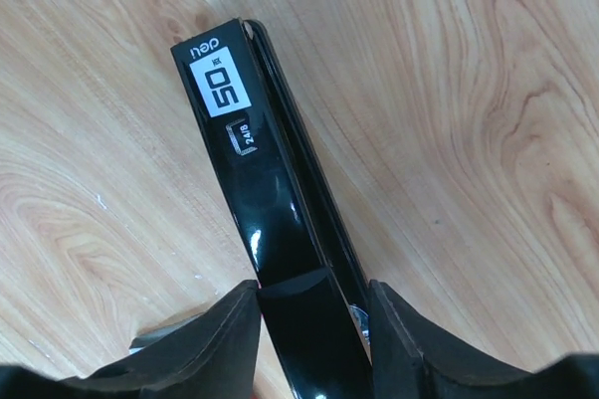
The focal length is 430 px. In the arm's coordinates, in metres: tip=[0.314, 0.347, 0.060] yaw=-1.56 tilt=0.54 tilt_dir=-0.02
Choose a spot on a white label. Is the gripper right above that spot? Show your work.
White label: at (216, 77)
Going straight down, the gripper lands at: (296, 288)
Gap right in the picture ≈ -0.022 m
Gap up in the picture ≈ 0.069 m
Picture right, in the arm's axes = (cos(yaw), sin(yaw)) = (cos(-1.56), sin(-1.56)) = (0.011, -1.000)
Picture up, in the arm's axes = (-sin(yaw), cos(yaw)) = (1.000, 0.011)
Move = gap right · picture right + gap up · picture up = -0.022 · (0.011, -1.000) + 0.069 · (1.000, 0.011) = (0.069, 0.023) m
Goal = tip + move = (0.314, 0.347) + (0.069, 0.023) = (0.383, 0.370) m
Length of the move = √(0.069² + 0.023²) = 0.073 m
Lined up (within 0.02 m)? 0.073 ≥ 0.02, so no
